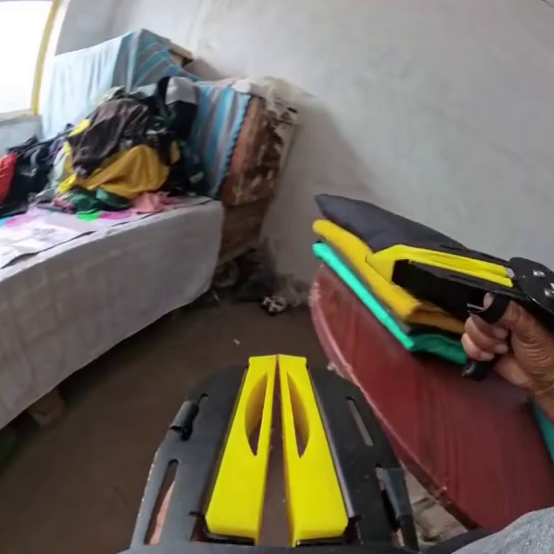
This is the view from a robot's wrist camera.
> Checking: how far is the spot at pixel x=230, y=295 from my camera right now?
roughly 112.2 cm
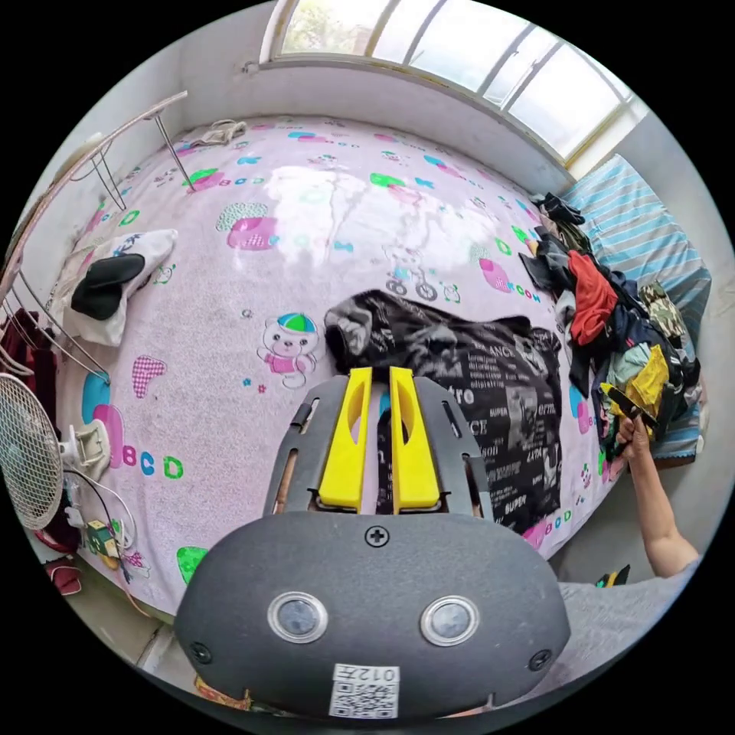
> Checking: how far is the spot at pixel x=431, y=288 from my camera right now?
roughly 41.9 cm
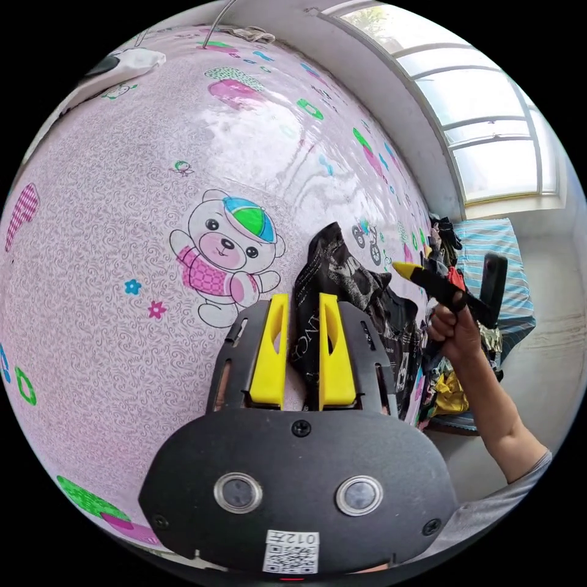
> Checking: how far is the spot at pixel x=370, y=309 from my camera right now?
roughly 26.8 cm
